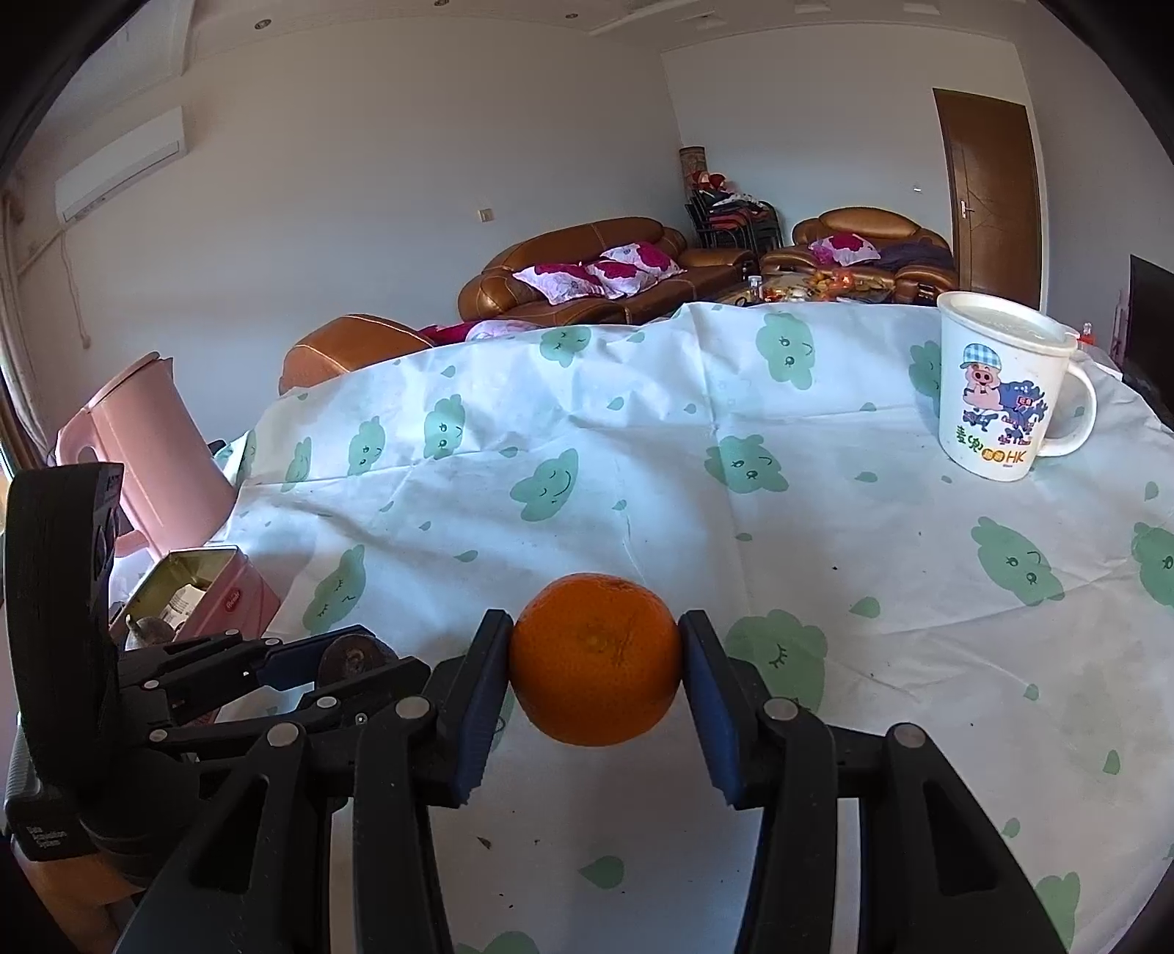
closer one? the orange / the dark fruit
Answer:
orange
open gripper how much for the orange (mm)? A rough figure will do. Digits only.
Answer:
43
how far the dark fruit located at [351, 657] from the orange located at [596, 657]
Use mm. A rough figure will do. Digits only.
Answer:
114
